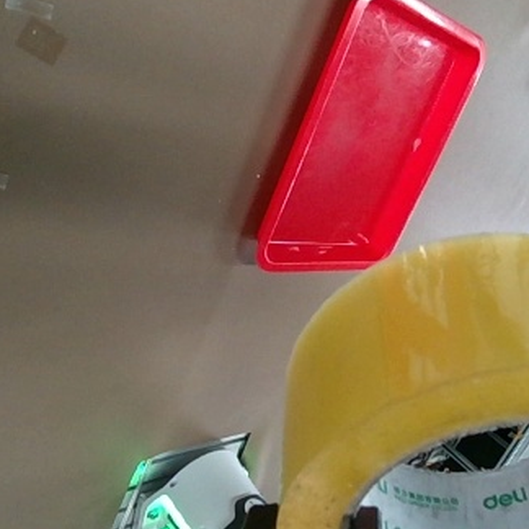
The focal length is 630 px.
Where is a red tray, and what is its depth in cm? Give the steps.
Position in the image: (402, 67)
Edges: (301, 270), (430, 8)
Size in pixels = sqrt((430 - 301)^2 + (270 - 8)^2) = 292 px
True size ≈ 34.4 cm
Distance = focal length * true size / size in pixels = 630 * 34.4 / 292 = 74.2 cm
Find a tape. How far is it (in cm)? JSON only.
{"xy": [485, 332], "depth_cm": 12.0}
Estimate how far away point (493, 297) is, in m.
0.126
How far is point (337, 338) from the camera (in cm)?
14.0
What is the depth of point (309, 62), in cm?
66.1
